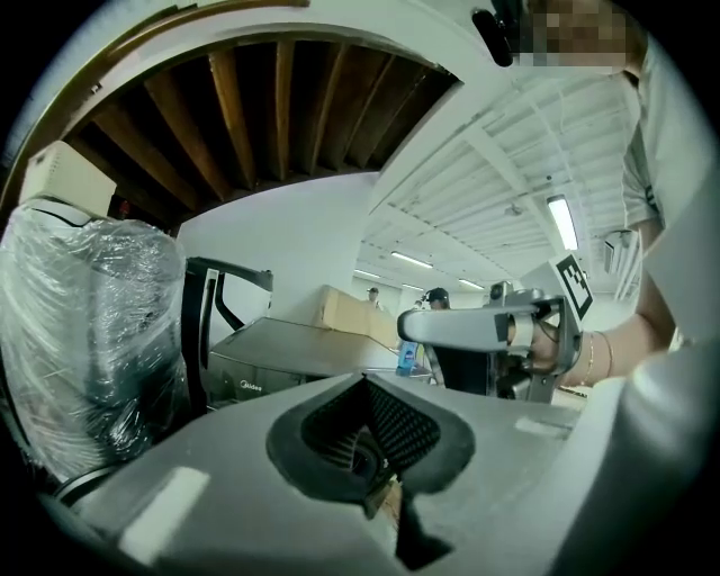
Which object has the greater depth, the point at (375, 239) or the machine located at (294, 343)? the point at (375, 239)
What distance separates the point at (290, 152) from the camera? Roughly is fine. 108 centimetres
For this image, is the point at (258, 330) less than 70 centimetres away from the camera? Return a boolean. true
Find the distance between the point at (406, 147) and the camera. Roughly is fine. 114 centimetres
